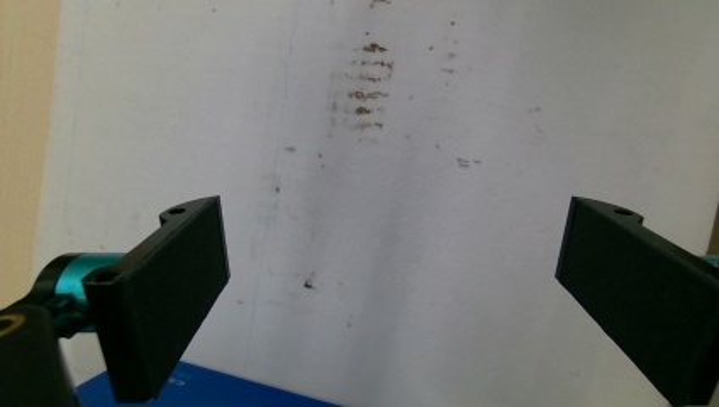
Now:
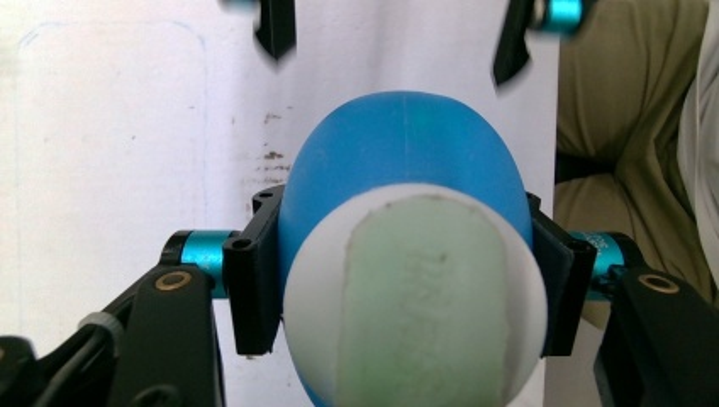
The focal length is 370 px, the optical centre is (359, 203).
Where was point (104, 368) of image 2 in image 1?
out of view
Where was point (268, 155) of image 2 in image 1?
[368, 46]
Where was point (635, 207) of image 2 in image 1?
out of view
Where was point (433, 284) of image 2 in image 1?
moved
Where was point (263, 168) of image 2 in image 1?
[360, 62]
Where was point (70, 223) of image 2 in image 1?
[131, 101]
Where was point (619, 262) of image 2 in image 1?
on the gripper
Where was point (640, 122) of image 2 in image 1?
out of view
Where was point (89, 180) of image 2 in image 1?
[157, 55]
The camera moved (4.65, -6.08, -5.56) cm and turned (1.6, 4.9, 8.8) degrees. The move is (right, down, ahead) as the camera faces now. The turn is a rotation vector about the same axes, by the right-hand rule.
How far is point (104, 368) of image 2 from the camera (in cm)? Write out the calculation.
Match in image 1: out of view, so can't triangulate
Estimated depth ≈ 6.5 cm
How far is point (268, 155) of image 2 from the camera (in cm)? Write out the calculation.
Match in image 1: (368, 46)
Lens distortion: small
Corrected for the turn = (368, 46) rotated by (-1.6, -4.9, -8.8) degrees = (313, 60)
Shift in y = 60 - 155 = -95 px
Pixels from centre = 60 - 203 = -143 px
Depth = (focal length * move down - pixels from centre * move ahead) / shift = (370 * (-6.08) - (-143) * (-5.56)) / (-95) = (-2249.6 - 795.08) / (-95) = -3044.68 / (-95) = 32.0 cm
